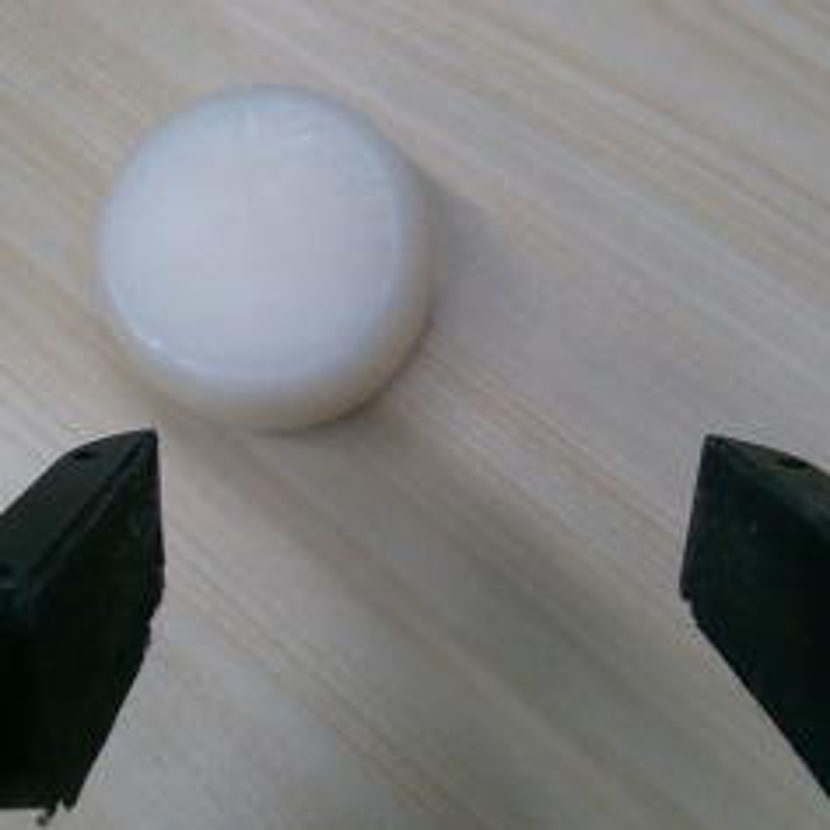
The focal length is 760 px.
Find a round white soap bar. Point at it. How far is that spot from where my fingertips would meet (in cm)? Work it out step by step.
Where the fingertips would meet: at (409, 464), depth ~ 11.2 cm
Round white soap bar: at (264, 243), depth ~ 13.9 cm
Ahead = object depth - fingertip depth = 13.9 - 11.2 = 2.7 cm
Right of the fingertips ~ -2.4 cm
Down from the fingertips ~ -3.9 cm
Total distance = sqrt(ahead**2 + right**2 + down**2) = sqrt(2.7**2 + (-2.4)**2 + (-3.9)**2) = 5.3 cm
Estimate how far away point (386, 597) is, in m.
0.16
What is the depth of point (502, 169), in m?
0.17
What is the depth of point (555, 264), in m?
0.17
